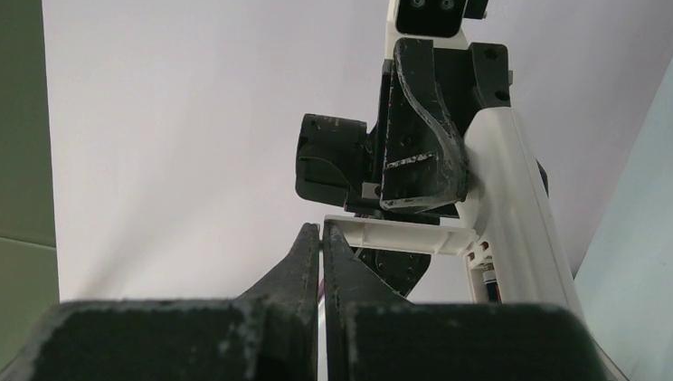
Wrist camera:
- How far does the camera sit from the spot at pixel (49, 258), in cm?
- I'd estimate 96.9 cm.
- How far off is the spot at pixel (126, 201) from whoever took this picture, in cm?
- 71.4 cm from the camera.
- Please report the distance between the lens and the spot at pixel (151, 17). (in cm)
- It's 61.2 cm away.
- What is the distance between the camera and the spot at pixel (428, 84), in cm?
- About 21.1 cm.
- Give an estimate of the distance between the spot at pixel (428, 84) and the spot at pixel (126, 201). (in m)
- They're about 0.676 m apart.
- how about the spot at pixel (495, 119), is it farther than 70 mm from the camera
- yes
